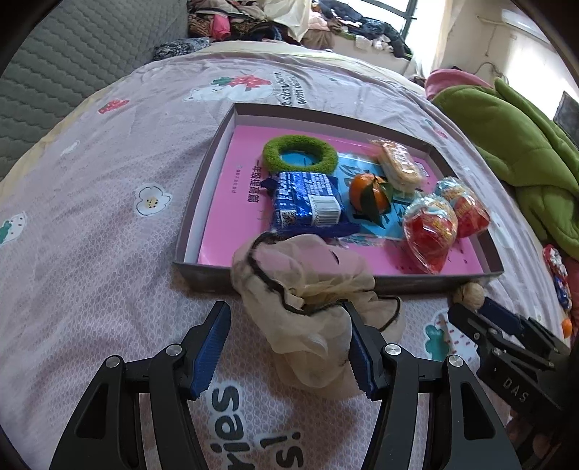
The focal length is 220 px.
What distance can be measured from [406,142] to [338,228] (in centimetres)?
23.0

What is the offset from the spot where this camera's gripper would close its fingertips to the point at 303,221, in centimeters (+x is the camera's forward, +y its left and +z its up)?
(2.1, -1.2, 5.3)

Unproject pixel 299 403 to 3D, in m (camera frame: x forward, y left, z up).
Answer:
(0.104, -0.007, -0.088)

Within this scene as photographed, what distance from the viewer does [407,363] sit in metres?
0.065

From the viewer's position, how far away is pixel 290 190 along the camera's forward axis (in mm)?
162

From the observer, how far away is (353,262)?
11.8 cm

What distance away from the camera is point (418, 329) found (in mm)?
137

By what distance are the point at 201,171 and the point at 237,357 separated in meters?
0.137

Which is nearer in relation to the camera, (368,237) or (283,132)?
(368,237)

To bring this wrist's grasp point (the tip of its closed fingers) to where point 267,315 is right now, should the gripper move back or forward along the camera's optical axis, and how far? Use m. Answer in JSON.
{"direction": "back", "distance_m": 0.036}

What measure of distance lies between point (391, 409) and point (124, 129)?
381 millimetres

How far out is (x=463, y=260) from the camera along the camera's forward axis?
0.183 m

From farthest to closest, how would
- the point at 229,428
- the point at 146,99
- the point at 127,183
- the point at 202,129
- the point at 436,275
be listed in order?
the point at 146,99, the point at 202,129, the point at 127,183, the point at 436,275, the point at 229,428

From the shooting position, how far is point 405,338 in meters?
0.132

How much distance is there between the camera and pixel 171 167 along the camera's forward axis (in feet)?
0.620

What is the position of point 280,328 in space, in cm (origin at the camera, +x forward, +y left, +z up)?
(9.1, 0.2, -3.4)

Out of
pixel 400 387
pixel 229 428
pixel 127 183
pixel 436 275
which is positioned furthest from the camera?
pixel 127 183

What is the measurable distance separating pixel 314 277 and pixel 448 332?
13.3 centimetres

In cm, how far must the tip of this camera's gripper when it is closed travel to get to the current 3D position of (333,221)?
6.8

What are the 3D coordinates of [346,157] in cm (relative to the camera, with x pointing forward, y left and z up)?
(24.0, -7.1, 10.5)

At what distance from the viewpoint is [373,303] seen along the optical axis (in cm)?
12.1

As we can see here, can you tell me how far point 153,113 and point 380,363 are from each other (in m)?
0.384

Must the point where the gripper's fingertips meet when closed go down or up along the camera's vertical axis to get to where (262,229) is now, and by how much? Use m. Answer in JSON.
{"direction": "up", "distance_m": 0.049}

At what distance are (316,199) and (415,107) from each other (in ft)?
1.798

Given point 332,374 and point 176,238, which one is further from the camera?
point 176,238

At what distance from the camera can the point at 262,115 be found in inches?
9.63

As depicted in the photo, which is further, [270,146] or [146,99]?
[146,99]
